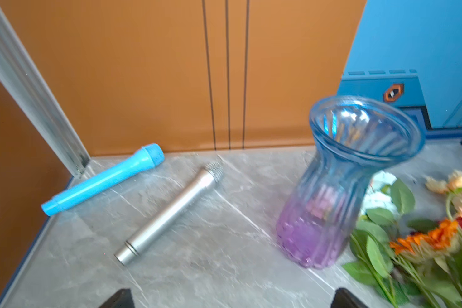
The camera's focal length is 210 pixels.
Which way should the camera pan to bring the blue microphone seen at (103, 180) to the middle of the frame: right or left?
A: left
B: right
A
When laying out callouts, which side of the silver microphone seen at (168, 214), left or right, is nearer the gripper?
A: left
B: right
B
